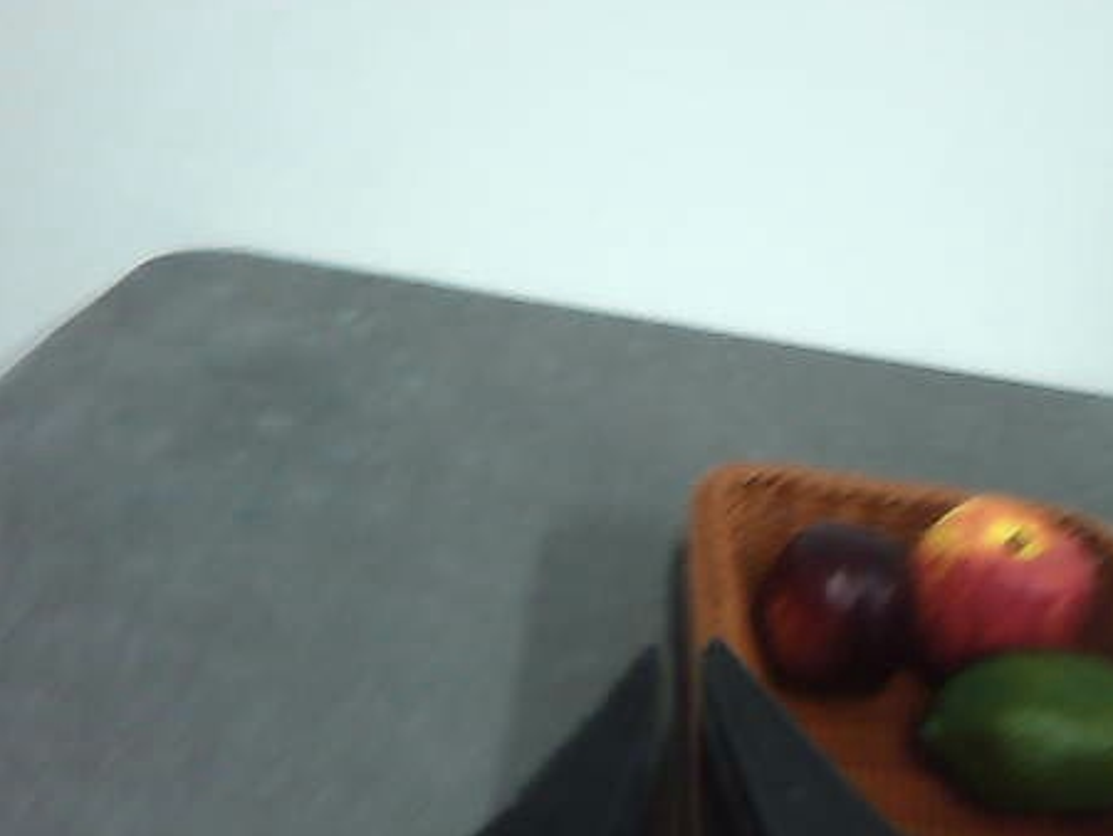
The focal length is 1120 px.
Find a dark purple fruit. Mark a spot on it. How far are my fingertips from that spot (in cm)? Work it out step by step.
Where the fingertips would meet: pixel (695, 677), depth ≈ 12.3 cm
Dark purple fruit: pixel (834, 592), depth ≈ 41.9 cm
Ahead = object depth − fingertip depth = 41.9 − 12.3 = 29.6 cm
Right of the fingertips ≈ 5.4 cm
Down from the fingertips ≈ 3.9 cm
Straight-line distance = √(ahead² + right² + down²) = √(29.6² + 5.4² + 3.9²) = 30.3 cm
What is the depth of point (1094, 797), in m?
0.390
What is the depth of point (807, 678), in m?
0.432
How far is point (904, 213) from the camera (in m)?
0.745
